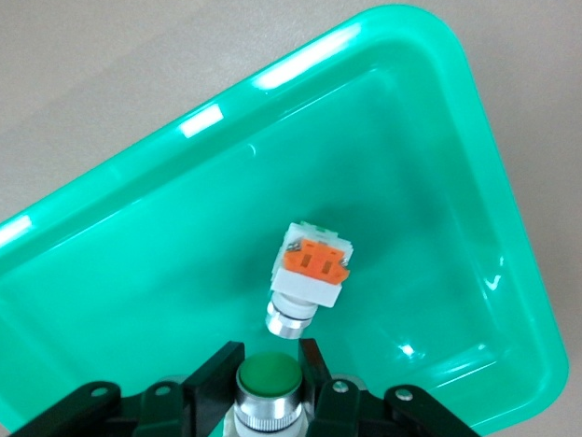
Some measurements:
How much distance lies between the round green cap at x=269, y=377 and the green tray at x=429, y=180, point to point? Reply in plain English.
I get 14.2 cm.
Pick the farther one: the round green cap at x=269, y=377 or the green tray at x=429, y=180. Reply in plain English.
The green tray, by depth.
Any idea how far the surface at x=525, y=350 is from the surface at x=357, y=114? Reply in plain English.
approx 18.5 cm
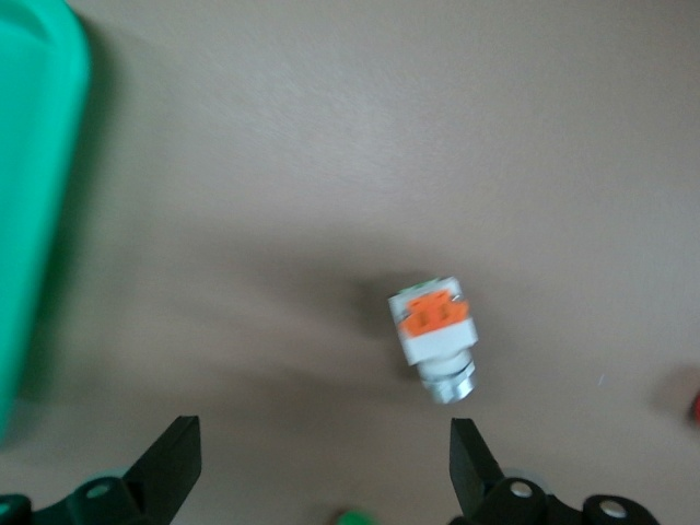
How much distance lies between the surface at x=578, y=295 and the orange-faced white button at x=438, y=334, point to point? Reply in plain English.
I get 9.6 cm.
Any idea how far the surface at x=673, y=252 is from the surface at x=490, y=125? Reply in plain English.
approx 13.7 cm
